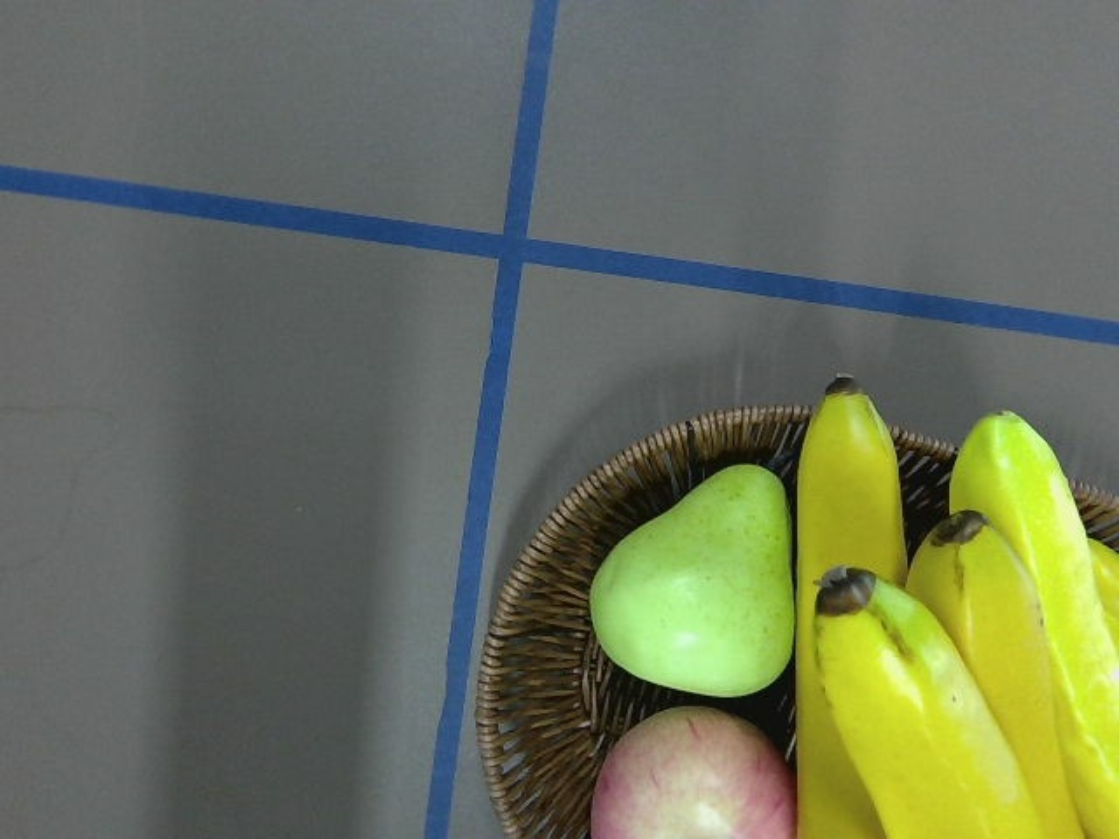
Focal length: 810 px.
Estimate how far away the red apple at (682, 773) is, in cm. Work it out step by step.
Real size ≈ 6.8 cm
Opposite edges: (602, 773), (789, 773)
Size in the image = 789 − 602 = 187 px
Distance = focal length × real size ÷ size in the image = 810 × 6.8 ÷ 187 = 29.5 cm
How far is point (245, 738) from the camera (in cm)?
34.8
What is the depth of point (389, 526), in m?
0.346
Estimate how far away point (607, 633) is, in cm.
29.3
